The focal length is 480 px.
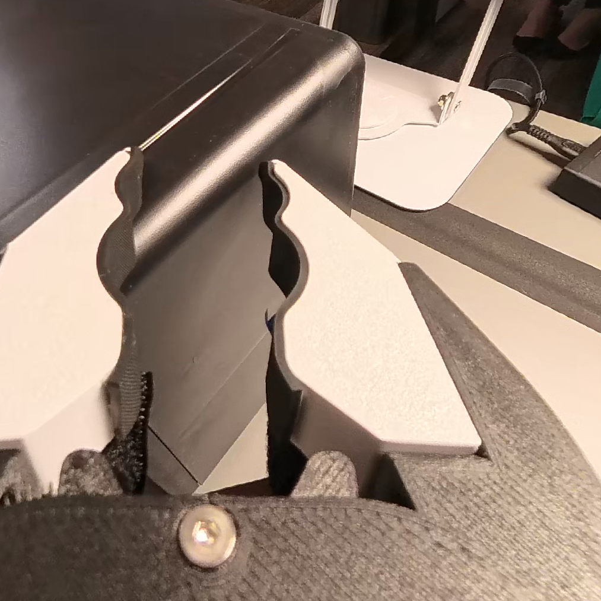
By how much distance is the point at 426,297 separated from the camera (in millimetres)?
94

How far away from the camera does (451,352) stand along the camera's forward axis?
86 millimetres

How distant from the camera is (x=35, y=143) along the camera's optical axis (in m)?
0.15

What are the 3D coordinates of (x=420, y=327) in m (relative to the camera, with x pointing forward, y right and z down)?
(0.089, 0.019, 0.003)

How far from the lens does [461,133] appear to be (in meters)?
0.44

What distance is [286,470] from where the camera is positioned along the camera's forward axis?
30.6 centimetres

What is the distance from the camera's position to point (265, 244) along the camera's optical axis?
187 millimetres

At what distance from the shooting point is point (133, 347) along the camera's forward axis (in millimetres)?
144

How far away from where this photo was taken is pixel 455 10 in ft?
6.66

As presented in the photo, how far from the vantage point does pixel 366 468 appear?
74 mm

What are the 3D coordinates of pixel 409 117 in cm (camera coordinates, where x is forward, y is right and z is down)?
(44.7, 9.9, -17.3)
